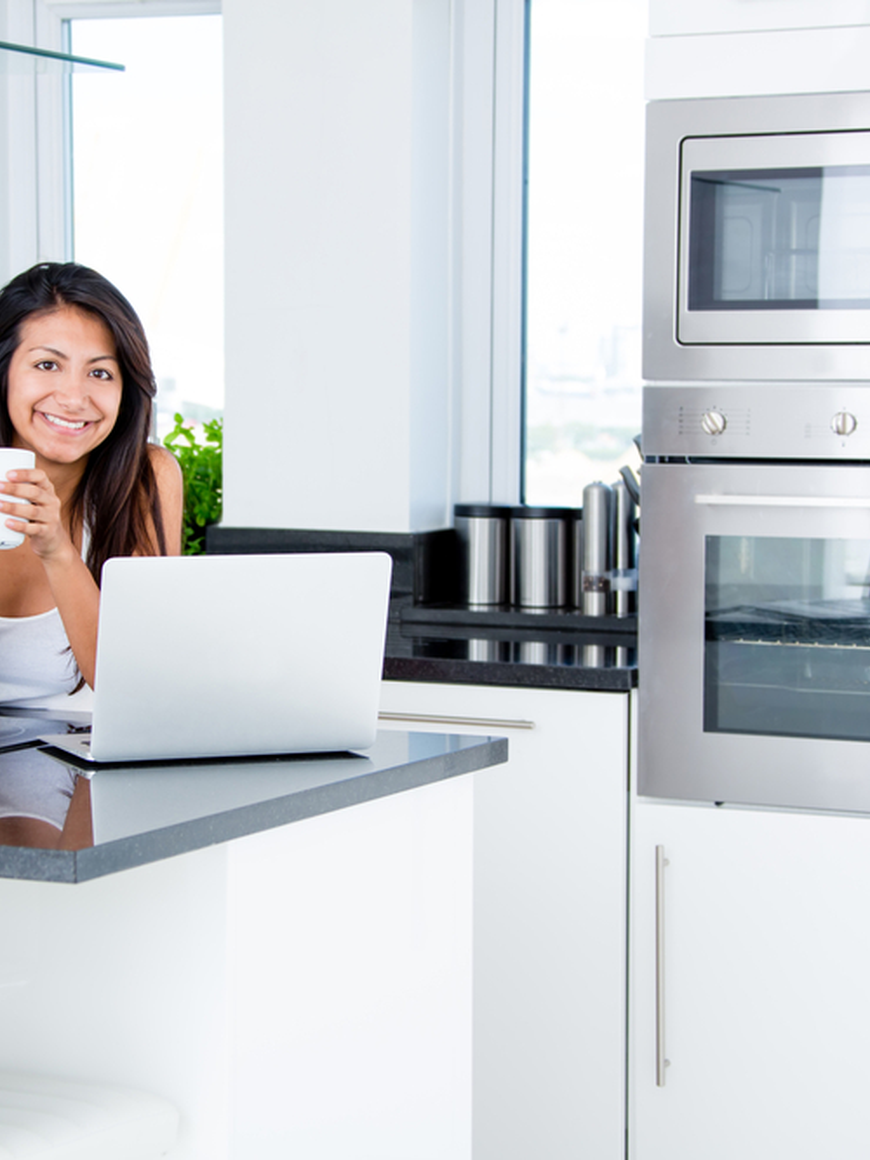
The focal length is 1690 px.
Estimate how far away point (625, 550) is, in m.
2.992
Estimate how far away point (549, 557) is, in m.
3.072
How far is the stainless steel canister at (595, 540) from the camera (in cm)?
298.2
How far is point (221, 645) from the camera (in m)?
1.521
